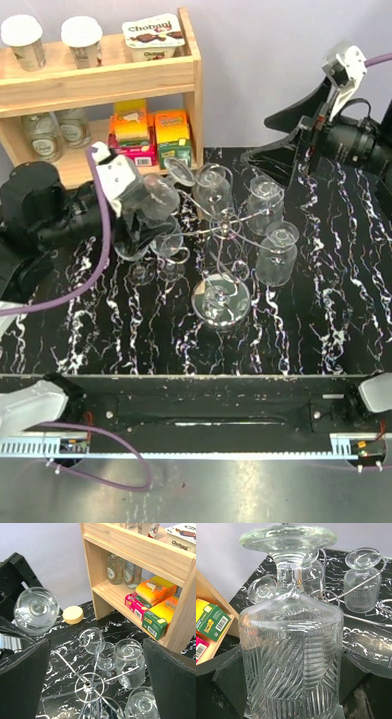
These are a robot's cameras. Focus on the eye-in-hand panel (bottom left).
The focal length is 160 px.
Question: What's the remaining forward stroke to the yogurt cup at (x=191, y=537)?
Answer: 28 centimetres

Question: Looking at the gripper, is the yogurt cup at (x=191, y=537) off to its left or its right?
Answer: right

